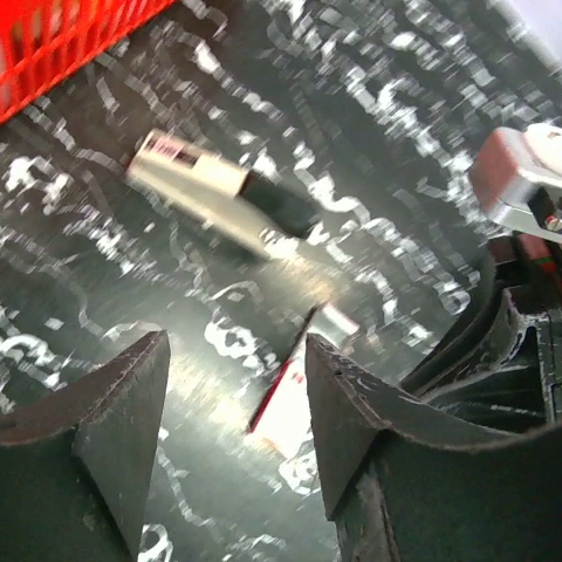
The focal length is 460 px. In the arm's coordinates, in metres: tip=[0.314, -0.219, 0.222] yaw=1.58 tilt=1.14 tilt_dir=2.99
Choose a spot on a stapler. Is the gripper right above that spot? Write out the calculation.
Stapler: at (216, 193)
Spot straight below the gripper: (142, 373)
Offset right in the image ≈ 0.040 m
Offset up in the image ≈ 0.133 m
Image right, in the arm's axes = (cos(yaw), sin(yaw)) = (cos(1.58), sin(1.58)) = (-0.009, 1.000)
Image up, in the arm's axes = (-sin(yaw), cos(yaw)) = (-1.000, -0.009)
Move = offset right × image right + offset up × image up = 0.040 × (-0.009, 1.000) + 0.133 × (-1.000, -0.009) = (-0.133, 0.039) m
Goal = tip + move = (0.314, -0.219) + (-0.133, 0.039) = (0.181, -0.180) m
Distance to move = √((-0.133)² + 0.039²) = 0.139 m
Lined up (within 0.02 m)? 0.139 ≥ 0.02, so no
